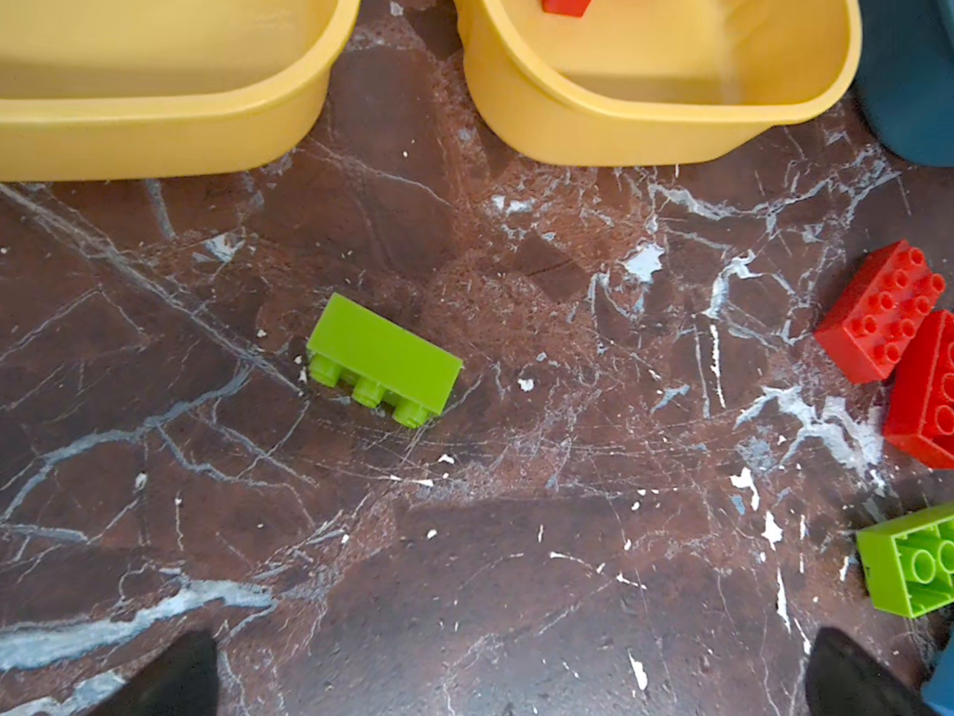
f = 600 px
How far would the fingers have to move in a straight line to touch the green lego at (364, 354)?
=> 4.7 in
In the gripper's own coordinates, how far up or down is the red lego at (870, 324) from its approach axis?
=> 1.4 in down
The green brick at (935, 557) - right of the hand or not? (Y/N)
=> Y
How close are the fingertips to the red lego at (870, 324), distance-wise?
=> 9.9 in
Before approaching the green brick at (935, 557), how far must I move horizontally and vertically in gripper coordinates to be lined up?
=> 7.4 in to the right; 4.5 in down
